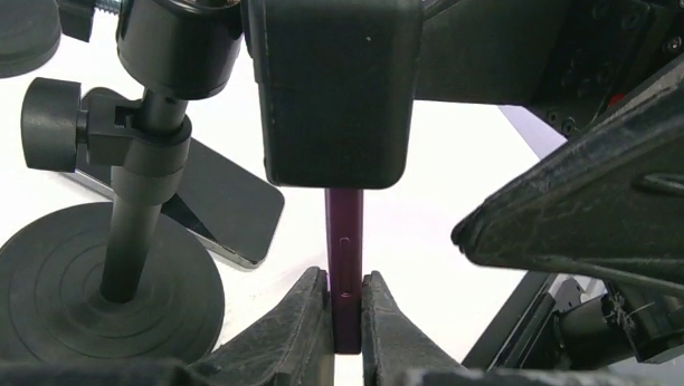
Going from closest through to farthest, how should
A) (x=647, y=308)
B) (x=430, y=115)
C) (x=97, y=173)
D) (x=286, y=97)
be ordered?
(x=286, y=97)
(x=97, y=173)
(x=647, y=308)
(x=430, y=115)

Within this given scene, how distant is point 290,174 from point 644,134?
0.065m

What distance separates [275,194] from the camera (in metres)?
0.364

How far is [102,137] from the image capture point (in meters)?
0.149

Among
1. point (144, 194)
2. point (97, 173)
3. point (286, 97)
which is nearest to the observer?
point (286, 97)

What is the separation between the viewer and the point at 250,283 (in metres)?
0.314

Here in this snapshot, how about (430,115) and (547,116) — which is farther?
(430,115)

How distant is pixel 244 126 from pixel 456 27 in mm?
251

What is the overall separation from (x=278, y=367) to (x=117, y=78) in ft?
1.081

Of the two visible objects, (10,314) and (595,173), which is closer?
(595,173)

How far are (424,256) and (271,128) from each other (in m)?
0.367

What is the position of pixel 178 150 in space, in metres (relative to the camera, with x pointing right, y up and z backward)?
(-0.054, 0.014, -0.164)

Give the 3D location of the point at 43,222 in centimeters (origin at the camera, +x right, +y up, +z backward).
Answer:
(-15.5, -1.6, -25.7)

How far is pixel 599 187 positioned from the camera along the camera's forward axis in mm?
91

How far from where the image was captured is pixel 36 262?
24.2cm

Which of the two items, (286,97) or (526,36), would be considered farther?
(526,36)

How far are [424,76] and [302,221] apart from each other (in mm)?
212

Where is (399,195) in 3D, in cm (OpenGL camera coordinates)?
(5.5, -0.3, -46.0)

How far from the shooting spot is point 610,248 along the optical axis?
101 millimetres

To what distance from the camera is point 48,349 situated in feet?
0.724

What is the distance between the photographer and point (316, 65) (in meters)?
0.072

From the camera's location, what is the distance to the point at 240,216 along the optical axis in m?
0.333
